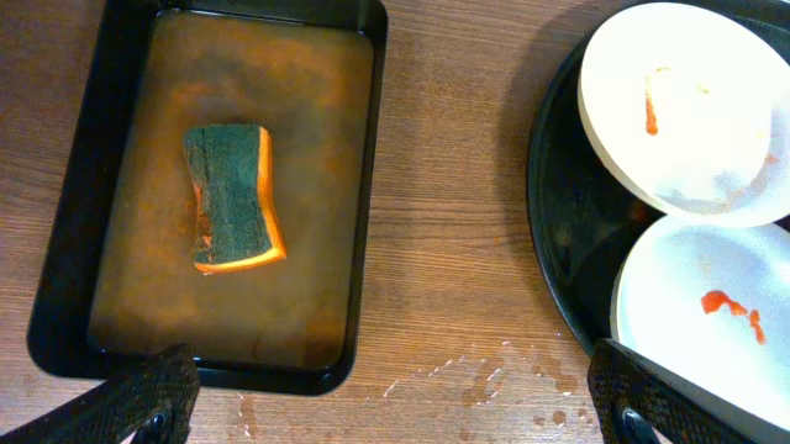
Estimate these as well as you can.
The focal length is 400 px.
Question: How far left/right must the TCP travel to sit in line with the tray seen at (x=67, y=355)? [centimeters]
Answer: left 19.8

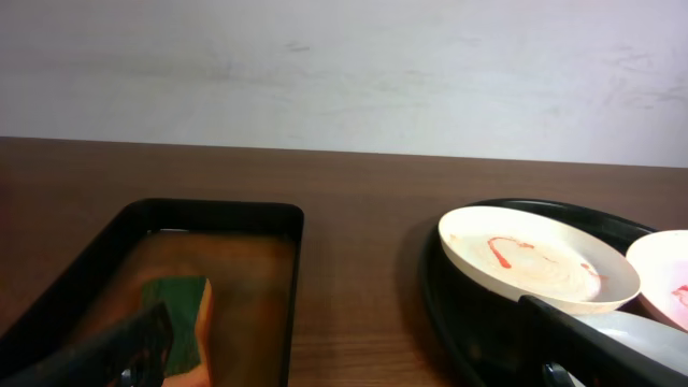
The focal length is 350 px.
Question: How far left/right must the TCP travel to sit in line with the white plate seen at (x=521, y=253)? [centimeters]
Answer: right 19.3

